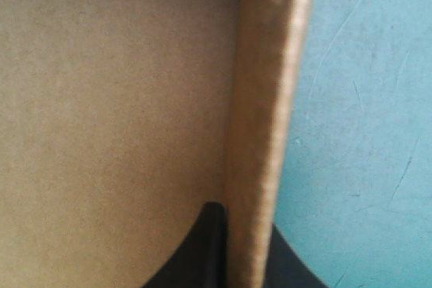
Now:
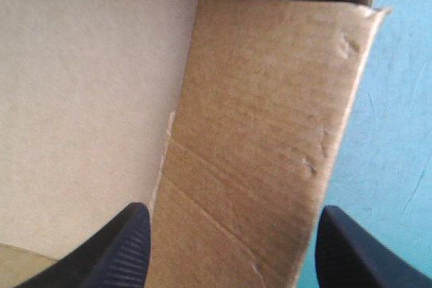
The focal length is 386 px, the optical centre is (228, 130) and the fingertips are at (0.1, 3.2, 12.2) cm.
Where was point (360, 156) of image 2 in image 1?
[346, 142]
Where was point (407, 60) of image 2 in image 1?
[390, 51]
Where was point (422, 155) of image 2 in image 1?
[408, 141]
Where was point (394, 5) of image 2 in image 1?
out of view
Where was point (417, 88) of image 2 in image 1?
[401, 76]
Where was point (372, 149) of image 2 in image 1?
[359, 135]
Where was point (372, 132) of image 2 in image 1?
[357, 119]
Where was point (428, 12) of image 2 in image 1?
[408, 7]
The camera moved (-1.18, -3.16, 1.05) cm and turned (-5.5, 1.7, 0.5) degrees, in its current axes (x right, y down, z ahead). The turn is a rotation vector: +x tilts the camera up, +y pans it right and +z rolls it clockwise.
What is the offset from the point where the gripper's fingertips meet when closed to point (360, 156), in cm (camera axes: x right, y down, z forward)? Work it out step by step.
Match in image 1: (346, 142)
Lens distortion: small
Corrected for the turn = (346, 142) rotated by (5.5, -1.7, -0.5) degrees = (334, 104)
Parallax in y = 104 - 156 = -52 px
Pixels from centre = 104 - 130 = -26 px
Depth = (focal length * move down - pixels from centre * move ahead) / parallax = (386 * (-3.16) - (-26) * 1.05) / (-52) = (-1219.76 - (-27.3)) / (-52) = -1192.46 / (-52) = 22.9 cm
Right of the camera = (x - centre x) * depth / focal length = (360 - 228) * 22.9 / 386 = 7.8 cm
Down from the camera = (y - centre y) * depth / focal length = (156 - 130) * 22.9 / 386 = 1.5 cm
Offset = (right, down, depth) - fingertips = (7.8, 1.5, 22.9) - (0.1, 3.2, 12.2) = (7.7, -1.7, 10.7) cm
Is that point where the fingertips would close? no
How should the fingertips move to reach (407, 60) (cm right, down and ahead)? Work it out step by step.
Match in image 1: (390, 51)
Lens distortion: small
Corrected for the turn = (390, 51) rotated by (5.5, -1.7, -0.5) degrees = (380, 11)
Parallax in y = 11 - 60 = -49 px
Pixels from centre = 11 - 130 = -119 px
Depth = (focal length * move down - pixels from centre * move ahead) / parallax = (386 * (-3.16) - (-119) * 1.05) / (-49) = (-1219.76 - (-124.95)) / (-49) = -1094.81 / (-49) = 22.3 cm
Right of the camera: about 10.2 cm
Down from the camera: about -4.0 cm
Offset = (right, down, depth) - fingertips = (10.2, -4.0, 22.3) - (0.1, 3.2, 12.2) = (10.1, -7.2, 10.1) cm
Is that point where the fingertips would close? no
